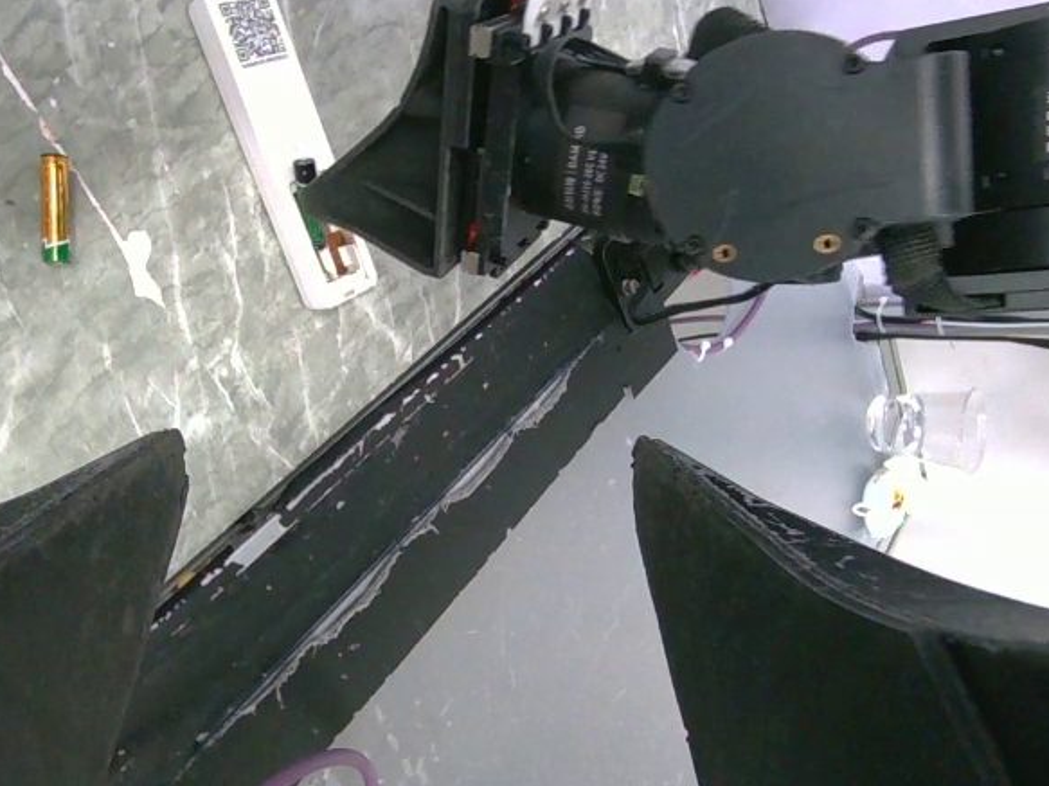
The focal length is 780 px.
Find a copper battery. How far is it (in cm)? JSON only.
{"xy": [54, 162], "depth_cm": 30.3}
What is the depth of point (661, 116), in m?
0.181
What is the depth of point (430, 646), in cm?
43.9
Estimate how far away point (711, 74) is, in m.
0.175
